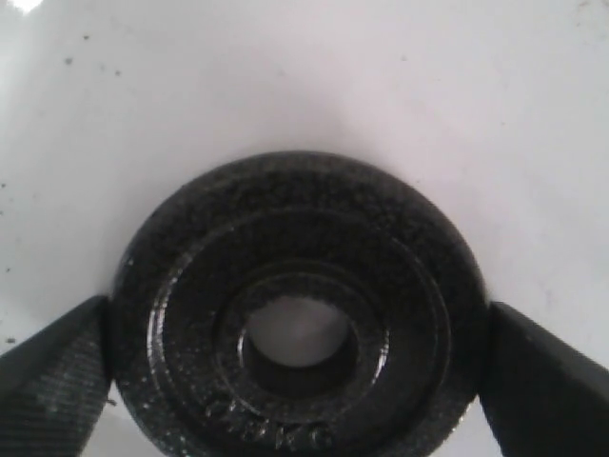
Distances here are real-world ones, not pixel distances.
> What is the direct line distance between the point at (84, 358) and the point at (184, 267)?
24 millimetres.
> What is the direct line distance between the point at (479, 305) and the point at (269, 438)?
53 millimetres.
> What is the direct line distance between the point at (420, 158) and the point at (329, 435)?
57 millimetres.
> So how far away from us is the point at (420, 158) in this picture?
98 millimetres.
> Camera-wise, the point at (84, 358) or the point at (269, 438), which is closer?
The point at (269, 438).
